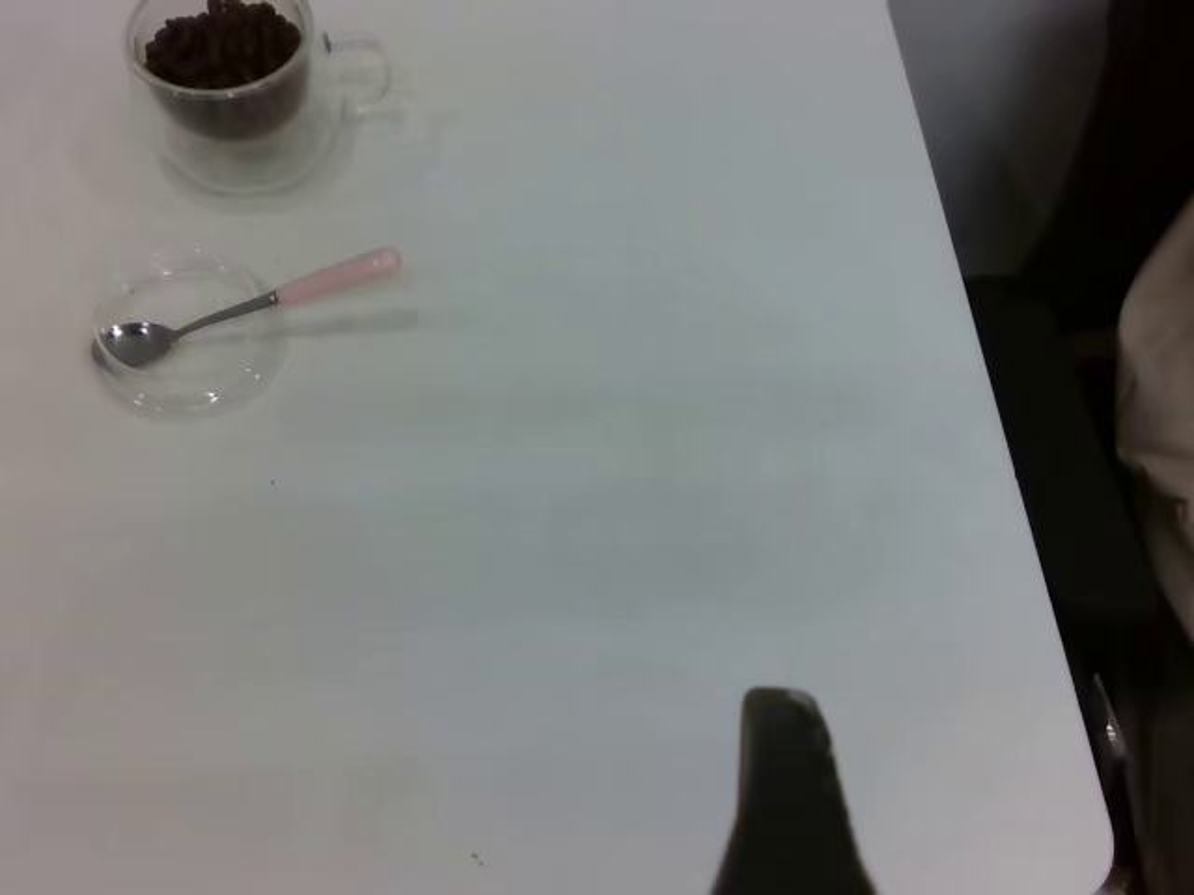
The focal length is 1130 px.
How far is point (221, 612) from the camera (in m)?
0.48
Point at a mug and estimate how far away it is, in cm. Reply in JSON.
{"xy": [250, 138], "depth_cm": 56.2}
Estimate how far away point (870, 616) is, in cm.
49.2
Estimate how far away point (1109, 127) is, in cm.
83.1
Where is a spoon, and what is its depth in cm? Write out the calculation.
Location: (135, 344)
Endpoints: (106, 351), (395, 269)
Size in pixels = √((395 − 106)² + (351 − 269)²) = 300 px
Real size ≈ 14.0 cm
Depth = focal length × real size / size in pixels = 1130 × 14.0 / 300 = 52.7 cm
